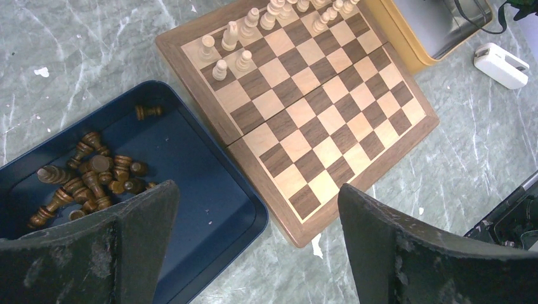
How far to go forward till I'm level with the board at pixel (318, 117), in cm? 17.2
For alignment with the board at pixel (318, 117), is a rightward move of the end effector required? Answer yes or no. Yes.
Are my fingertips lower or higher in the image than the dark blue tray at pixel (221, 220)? Higher.
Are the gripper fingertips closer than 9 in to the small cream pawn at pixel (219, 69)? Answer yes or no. Yes.
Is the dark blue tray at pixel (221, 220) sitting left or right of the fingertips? left
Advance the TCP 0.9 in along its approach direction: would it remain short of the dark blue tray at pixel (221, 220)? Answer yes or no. Yes.
